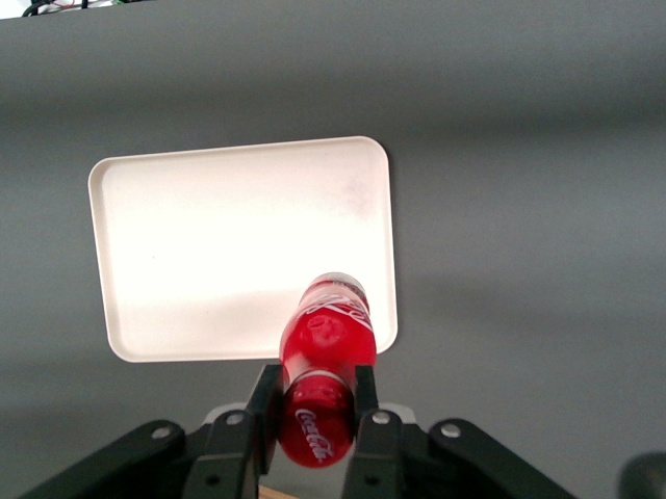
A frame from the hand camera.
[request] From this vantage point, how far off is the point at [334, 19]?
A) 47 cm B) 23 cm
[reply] A) 47 cm
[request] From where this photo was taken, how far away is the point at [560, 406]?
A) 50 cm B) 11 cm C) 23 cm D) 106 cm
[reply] A) 50 cm
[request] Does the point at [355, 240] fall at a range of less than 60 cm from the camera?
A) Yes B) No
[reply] A) Yes
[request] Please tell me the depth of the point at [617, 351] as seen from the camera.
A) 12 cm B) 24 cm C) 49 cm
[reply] C) 49 cm
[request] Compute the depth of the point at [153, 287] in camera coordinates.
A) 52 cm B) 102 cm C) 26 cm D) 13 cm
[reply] A) 52 cm
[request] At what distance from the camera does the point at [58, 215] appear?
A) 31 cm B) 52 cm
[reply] B) 52 cm
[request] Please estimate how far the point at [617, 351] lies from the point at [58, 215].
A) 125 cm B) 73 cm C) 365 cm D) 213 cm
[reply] B) 73 cm
